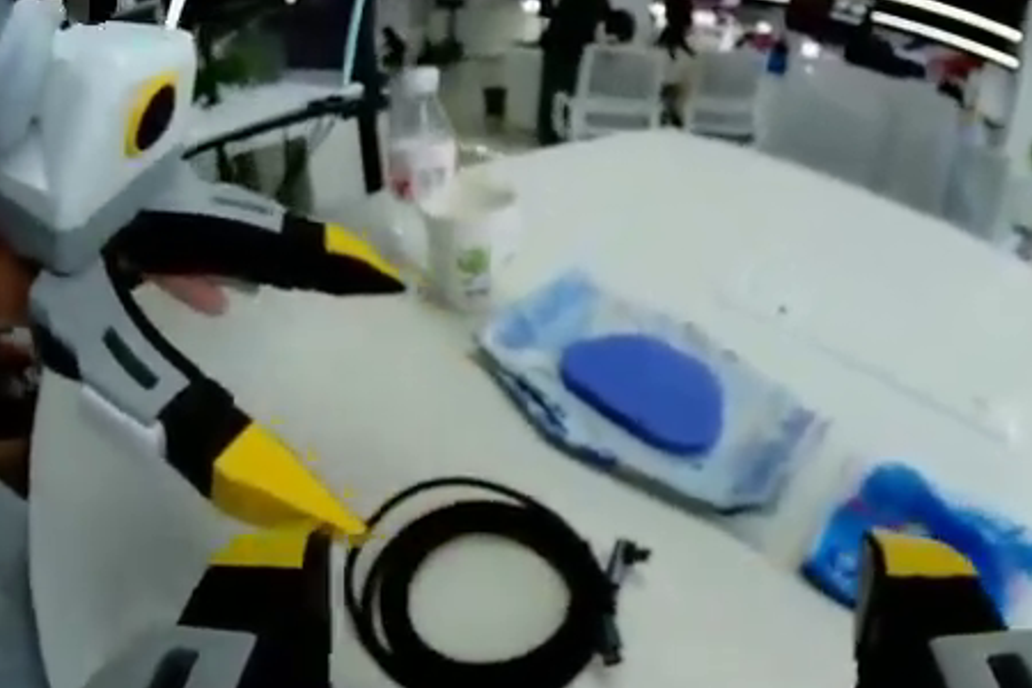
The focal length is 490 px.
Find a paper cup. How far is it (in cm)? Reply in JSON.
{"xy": [464, 262], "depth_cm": 34.4}
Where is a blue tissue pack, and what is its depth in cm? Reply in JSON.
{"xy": [897, 498], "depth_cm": 19.5}
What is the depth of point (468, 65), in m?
4.44
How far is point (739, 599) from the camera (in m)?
0.19
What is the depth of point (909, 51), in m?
3.62
